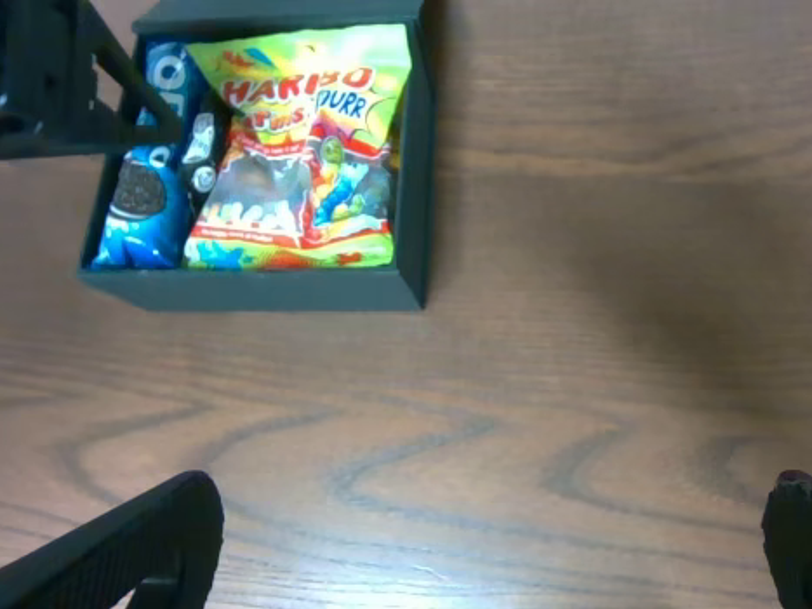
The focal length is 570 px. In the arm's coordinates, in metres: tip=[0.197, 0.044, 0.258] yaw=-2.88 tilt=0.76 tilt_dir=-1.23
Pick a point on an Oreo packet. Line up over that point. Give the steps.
Oreo packet: at (152, 211)
Where the gripper would land: (521, 509)
Offset right in the picture ≈ -0.217 m
Offset up in the picture ≈ 0.166 m
Picture right, in the arm's axes = (cos(yaw), sin(yaw)) = (cos(-2.88), sin(-2.88)) = (-0.966, -0.259)
Picture up, in the arm's axes = (-sin(yaw), cos(yaw)) = (0.259, -0.966)
Move = offset right × picture right + offset up × picture up = -0.217 × (-0.966, -0.259) + 0.166 × (0.259, -0.966) = (0.253, -0.104) m
Target = tip + move = (0.197, 0.044) + (0.253, -0.104) = (0.450, -0.060) m
Distance to move = √(0.253² + (-0.104)²) = 0.274 m
Lined up before the move (within 0.02 m)? 0.274 ≥ 0.02, so no
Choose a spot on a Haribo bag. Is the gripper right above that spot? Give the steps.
Haribo bag: at (294, 214)
Where the gripper would land: (521, 509)
Offset right in the picture ≈ -0.130 m
Offset up in the picture ≈ 0.162 m
Picture right, in the arm's axes = (cos(yaw), sin(yaw)) = (cos(-2.88), sin(-2.88)) = (-0.966, -0.259)
Picture up, in the arm's axes = (-sin(yaw), cos(yaw)) = (0.259, -0.966)
Move = offset right × picture right + offset up × picture up = -0.130 × (-0.966, -0.259) + 0.162 × (0.259, -0.966) = (0.168, -0.123) m
Target = tip + move = (0.197, 0.044) + (0.168, -0.123) = (0.365, -0.079) m
Distance to move = √(0.168² + (-0.123)²) = 0.208 m
Lined up (within 0.02 m)? 0.208 ≥ 0.02, so no
